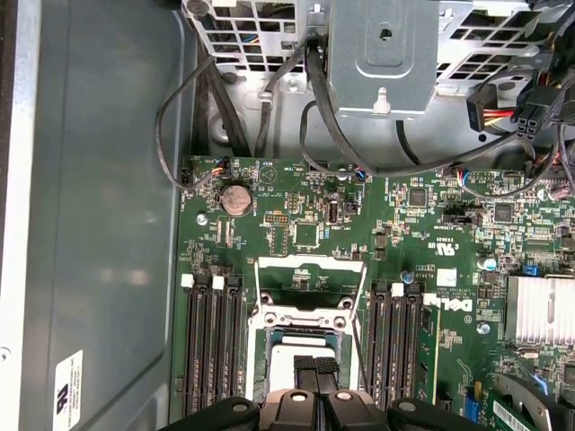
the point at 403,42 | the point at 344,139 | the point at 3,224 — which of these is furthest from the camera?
the point at 344,139

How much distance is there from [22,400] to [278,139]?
0.670 feet

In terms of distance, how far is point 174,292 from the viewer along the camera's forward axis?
0.812 ft

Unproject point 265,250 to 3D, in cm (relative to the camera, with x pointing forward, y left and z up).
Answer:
(24.5, 1.5, -2.1)

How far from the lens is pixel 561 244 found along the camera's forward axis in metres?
0.236

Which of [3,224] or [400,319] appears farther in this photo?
[400,319]

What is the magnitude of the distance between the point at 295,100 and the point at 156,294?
0.165 meters

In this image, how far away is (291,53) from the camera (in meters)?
0.223

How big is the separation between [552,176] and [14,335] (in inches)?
11.53

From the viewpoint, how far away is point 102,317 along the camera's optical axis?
16.0 cm

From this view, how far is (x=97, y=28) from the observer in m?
0.143

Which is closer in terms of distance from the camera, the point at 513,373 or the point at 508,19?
the point at 508,19

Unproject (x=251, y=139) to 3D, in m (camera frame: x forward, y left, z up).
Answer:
(0.263, 0.027, 0.060)

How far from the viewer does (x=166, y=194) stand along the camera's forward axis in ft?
0.758

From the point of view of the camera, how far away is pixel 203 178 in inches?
9.07

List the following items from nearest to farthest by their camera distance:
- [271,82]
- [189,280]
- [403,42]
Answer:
[403,42], [189,280], [271,82]

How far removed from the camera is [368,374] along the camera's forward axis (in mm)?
239

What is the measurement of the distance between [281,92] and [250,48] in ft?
0.155

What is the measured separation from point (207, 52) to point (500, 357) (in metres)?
0.284

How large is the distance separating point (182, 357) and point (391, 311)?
0.480 ft

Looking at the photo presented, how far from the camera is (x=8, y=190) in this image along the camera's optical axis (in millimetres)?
99

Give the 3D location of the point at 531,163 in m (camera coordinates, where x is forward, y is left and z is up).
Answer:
(0.234, -0.162, 0.038)

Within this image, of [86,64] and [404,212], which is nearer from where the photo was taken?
[86,64]
